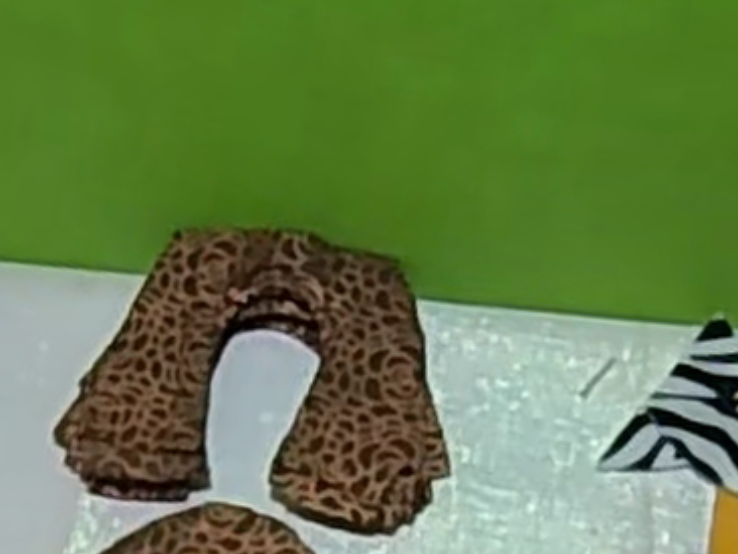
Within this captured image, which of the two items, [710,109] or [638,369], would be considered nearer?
[710,109]

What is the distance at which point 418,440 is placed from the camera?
2.232ft

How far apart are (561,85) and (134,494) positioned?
10.49 inches

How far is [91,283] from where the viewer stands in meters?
0.782

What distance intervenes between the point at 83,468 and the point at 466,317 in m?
0.208

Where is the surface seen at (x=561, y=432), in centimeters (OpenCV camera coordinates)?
(9.0, 7.2, 70.6)

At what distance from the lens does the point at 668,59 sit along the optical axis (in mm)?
627

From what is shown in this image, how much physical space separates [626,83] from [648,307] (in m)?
0.150

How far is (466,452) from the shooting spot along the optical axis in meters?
0.700

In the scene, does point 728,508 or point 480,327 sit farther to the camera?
point 480,327

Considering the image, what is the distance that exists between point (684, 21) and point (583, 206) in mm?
111

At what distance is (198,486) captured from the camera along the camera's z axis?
0.687 meters

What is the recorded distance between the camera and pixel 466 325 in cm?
75.2

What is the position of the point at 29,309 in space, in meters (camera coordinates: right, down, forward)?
(-0.176, 0.017, 0.764)

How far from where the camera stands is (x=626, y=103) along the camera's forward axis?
0.645 m

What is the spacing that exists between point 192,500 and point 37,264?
16.3cm

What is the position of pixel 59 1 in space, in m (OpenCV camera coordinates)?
(-0.134, -0.120, 0.634)

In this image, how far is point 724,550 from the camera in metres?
0.664

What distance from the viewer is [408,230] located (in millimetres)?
715

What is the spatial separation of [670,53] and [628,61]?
18mm
